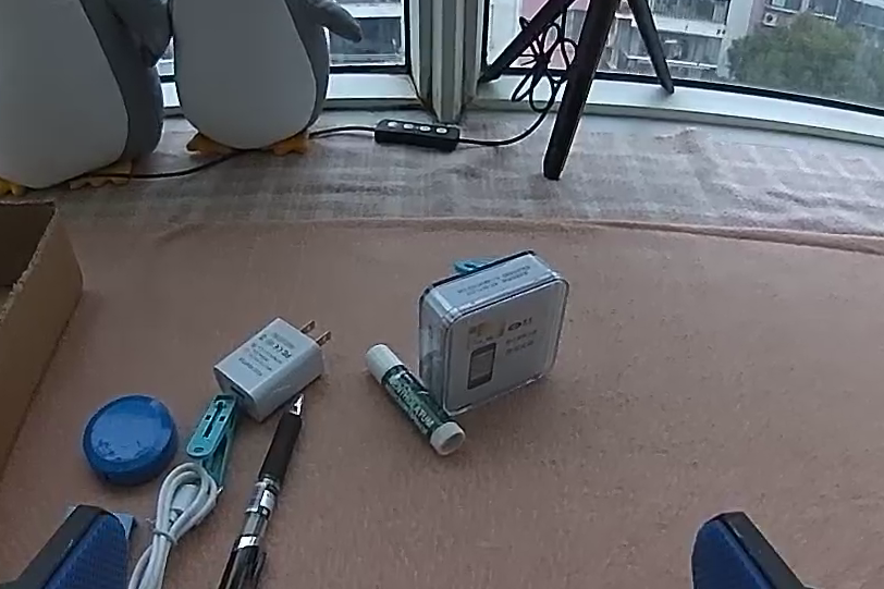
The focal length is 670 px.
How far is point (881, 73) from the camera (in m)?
0.582
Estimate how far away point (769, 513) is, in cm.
29.1
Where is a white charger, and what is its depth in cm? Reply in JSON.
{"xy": [269, 370], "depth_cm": 33.6}
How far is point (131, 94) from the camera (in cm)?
49.0
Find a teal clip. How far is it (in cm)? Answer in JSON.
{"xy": [211, 430], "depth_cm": 31.0}
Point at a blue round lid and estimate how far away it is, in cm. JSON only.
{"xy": [127, 441], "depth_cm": 31.3}
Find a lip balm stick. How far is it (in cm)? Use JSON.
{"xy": [416, 414], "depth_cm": 32.8}
